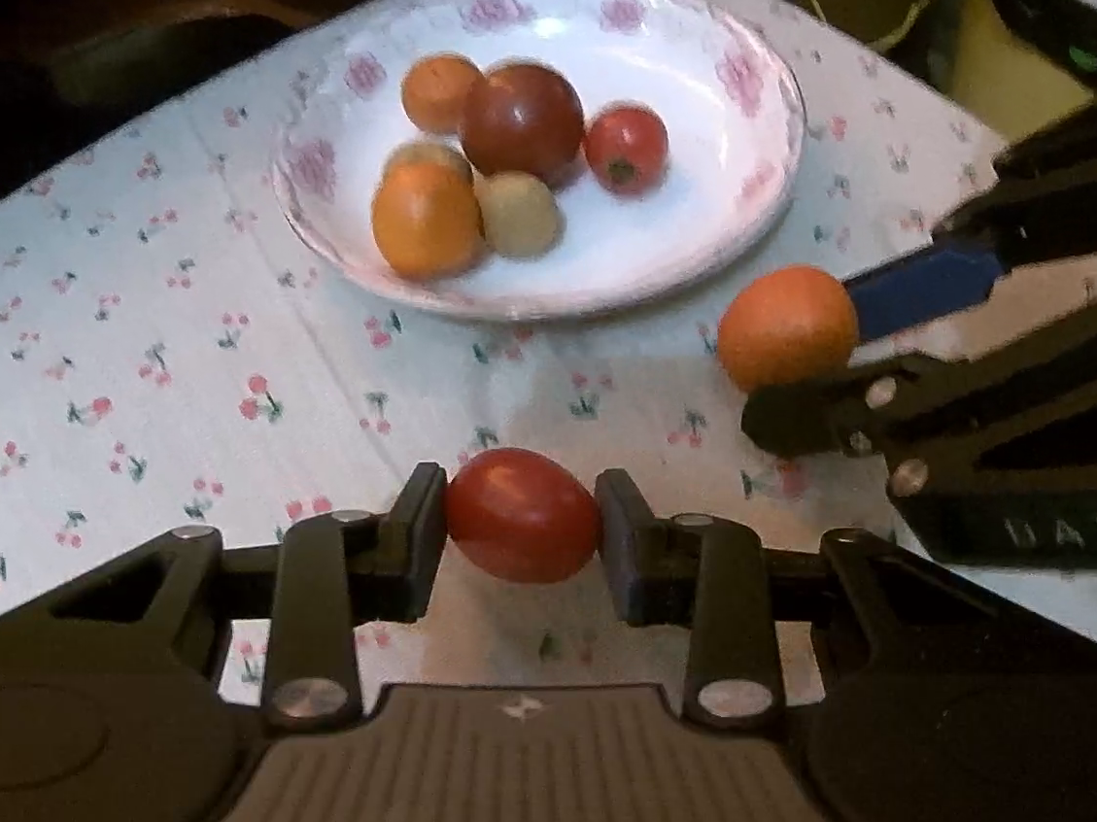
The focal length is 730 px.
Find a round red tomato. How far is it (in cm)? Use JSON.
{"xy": [523, 520], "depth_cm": 13.9}
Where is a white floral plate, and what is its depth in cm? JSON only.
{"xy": [620, 37], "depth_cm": 28.3}
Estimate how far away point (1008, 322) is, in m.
0.197
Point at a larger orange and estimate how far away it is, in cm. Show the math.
Location: (426, 217)
Edge pixels: (419, 162), (432, 277)
Span in pixels = √((432 − 419)² + (277 − 162)²) = 116 px
Physical span ≈ 3.4 cm
Depth = focal length × physical span ÷ span in pixels = 730 × 3.4 ÷ 116 = 21.4 cm
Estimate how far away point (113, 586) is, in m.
0.075
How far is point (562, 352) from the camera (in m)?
0.212
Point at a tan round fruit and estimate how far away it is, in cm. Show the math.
Location: (523, 222)
Edge pixels: (511, 172), (530, 257)
Span in pixels = √((530 − 511)² + (257 − 172)²) = 87 px
Physical span ≈ 2.7 cm
Depth = focal length × physical span ÷ span in pixels = 730 × 2.7 ÷ 87 = 22.7 cm
